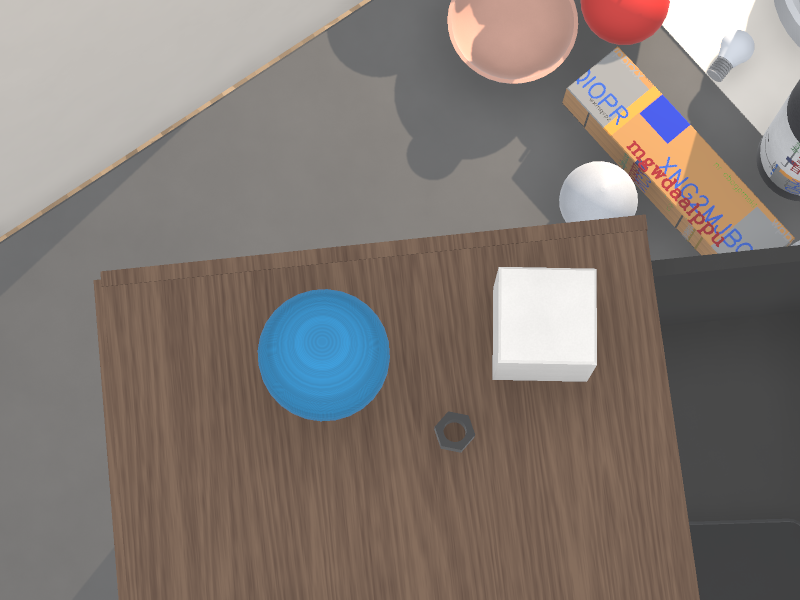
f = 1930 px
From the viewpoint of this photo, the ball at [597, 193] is 5 feet away.
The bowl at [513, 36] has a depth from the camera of 5 feet.
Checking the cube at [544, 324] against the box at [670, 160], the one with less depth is the cube.
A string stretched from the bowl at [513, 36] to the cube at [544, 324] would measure 2 feet.
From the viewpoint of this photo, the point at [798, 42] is 5 feet away.
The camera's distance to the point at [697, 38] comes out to 5 feet.
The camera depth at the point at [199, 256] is 5 feet.
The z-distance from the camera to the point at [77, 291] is 5 feet.
